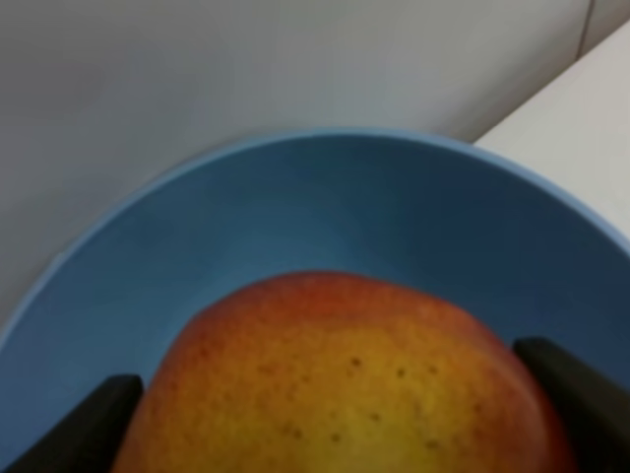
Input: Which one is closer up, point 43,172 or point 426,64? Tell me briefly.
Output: Point 43,172 is the nearer one.
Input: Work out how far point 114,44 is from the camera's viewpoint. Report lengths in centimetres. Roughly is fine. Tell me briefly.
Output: Maybe 14 cm.
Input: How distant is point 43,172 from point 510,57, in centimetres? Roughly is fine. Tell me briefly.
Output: Roughly 19 cm in a straight line.
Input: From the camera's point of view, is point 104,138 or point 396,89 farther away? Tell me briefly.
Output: Farther: point 396,89
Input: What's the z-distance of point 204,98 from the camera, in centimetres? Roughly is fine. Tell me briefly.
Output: Maybe 17 cm.
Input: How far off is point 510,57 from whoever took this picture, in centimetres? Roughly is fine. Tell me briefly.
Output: The depth is 26 cm.
